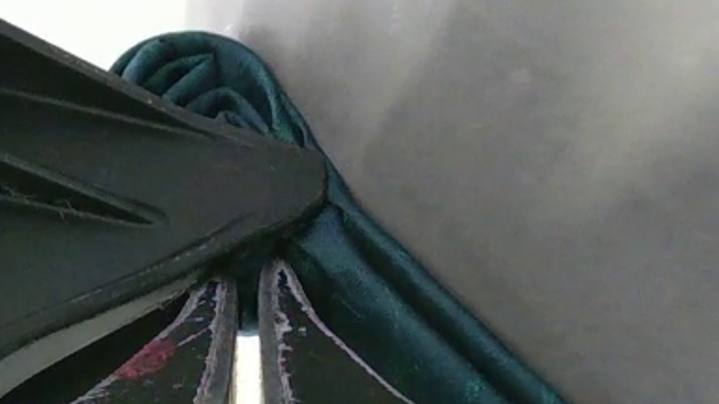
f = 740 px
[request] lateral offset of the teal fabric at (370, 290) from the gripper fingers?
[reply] Around 21 millimeters to the right.
